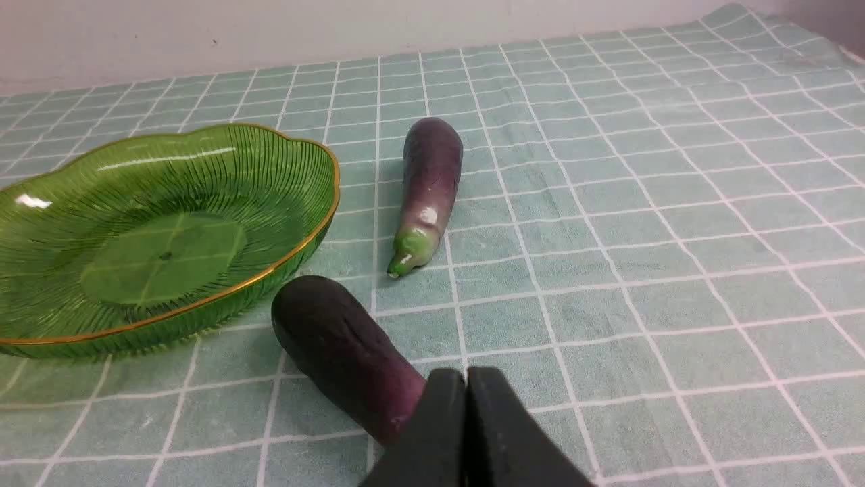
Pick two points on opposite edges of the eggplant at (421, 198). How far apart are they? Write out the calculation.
Real size ≈ 3.4 cm
Opposite edges: (403, 196), (453, 203)
Apparent size = sqrt((453 - 403)^2 + (203 - 196)^2) = 50 px
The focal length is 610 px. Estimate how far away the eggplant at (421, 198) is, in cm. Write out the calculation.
Depth = focal length * real size / apparent size = 610 * 3.4 / 50 = 41.5 cm
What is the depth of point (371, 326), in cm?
29.3
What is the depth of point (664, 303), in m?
0.34
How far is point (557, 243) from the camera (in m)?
0.40
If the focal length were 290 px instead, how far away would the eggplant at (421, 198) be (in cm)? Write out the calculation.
Depth = focal length * real size / apparent size = 290 * 3.4 / 50 = 19.7 cm
